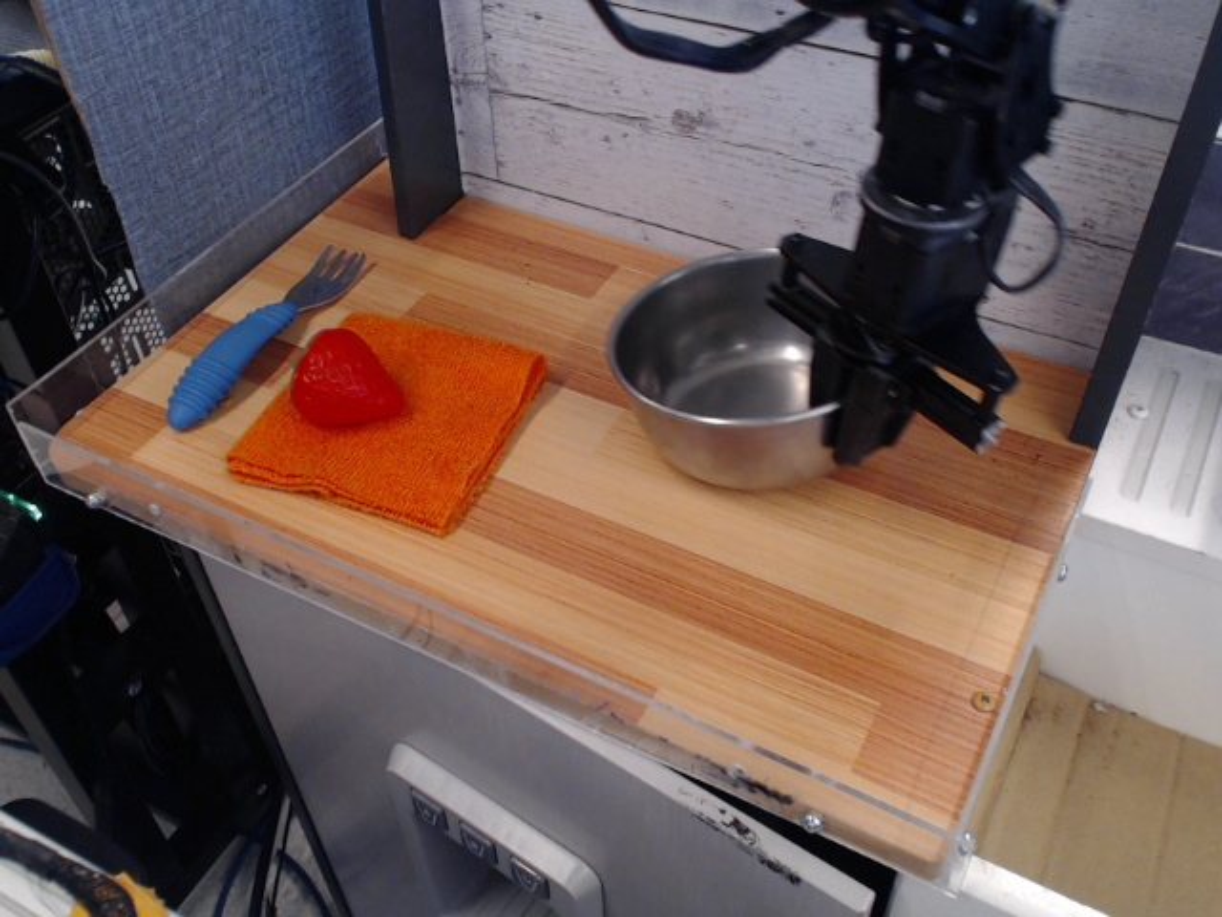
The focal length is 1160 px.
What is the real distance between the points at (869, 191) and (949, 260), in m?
0.04
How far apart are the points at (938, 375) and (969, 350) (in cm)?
2.0
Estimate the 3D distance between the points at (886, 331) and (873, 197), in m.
0.05
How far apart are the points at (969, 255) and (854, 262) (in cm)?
3.7
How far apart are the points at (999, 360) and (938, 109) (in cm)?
8.8
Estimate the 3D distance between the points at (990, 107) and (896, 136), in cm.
2.8
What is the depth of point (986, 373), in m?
0.37
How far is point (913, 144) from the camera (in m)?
0.35
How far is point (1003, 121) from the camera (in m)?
0.33
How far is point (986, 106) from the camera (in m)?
0.34
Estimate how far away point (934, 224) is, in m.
0.35
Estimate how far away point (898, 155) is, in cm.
35.2
